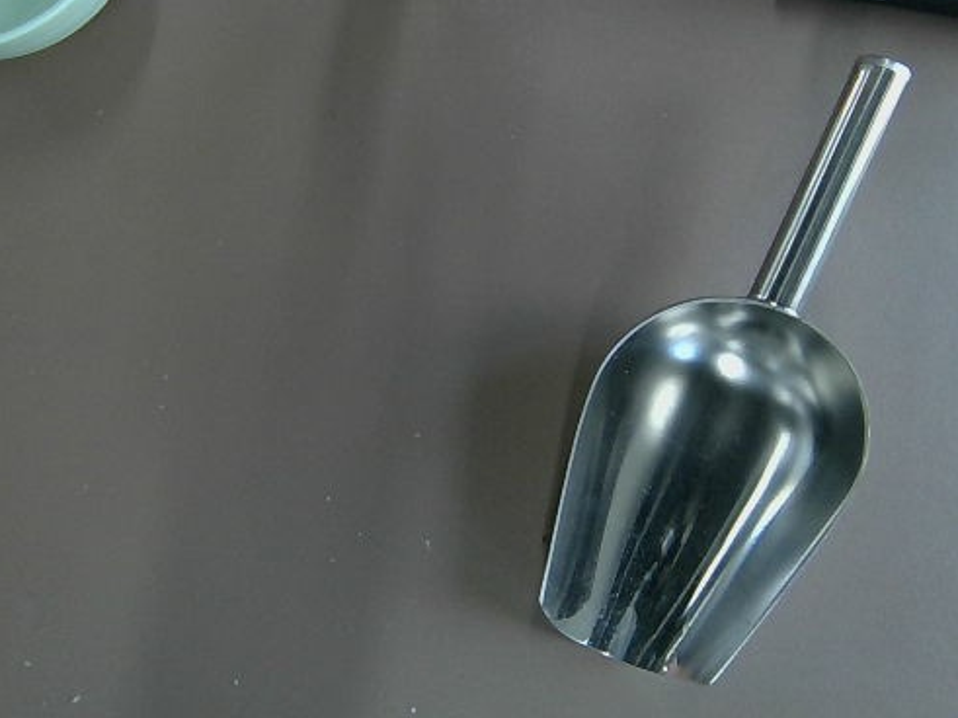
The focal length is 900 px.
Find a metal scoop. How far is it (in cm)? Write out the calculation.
Location: (722, 428)
Edges: (606, 654), (910, 75)
Size in the image = √((910 - 606)² + (654 - 75)²) = 654 px
True size ≈ 25.7 cm
Distance from the camera = focal length · true size / size in the image = 900 · 25.7 / 654 = 35.4 cm
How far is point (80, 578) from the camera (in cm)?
36.1
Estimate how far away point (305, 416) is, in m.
0.362
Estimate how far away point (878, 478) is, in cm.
34.7
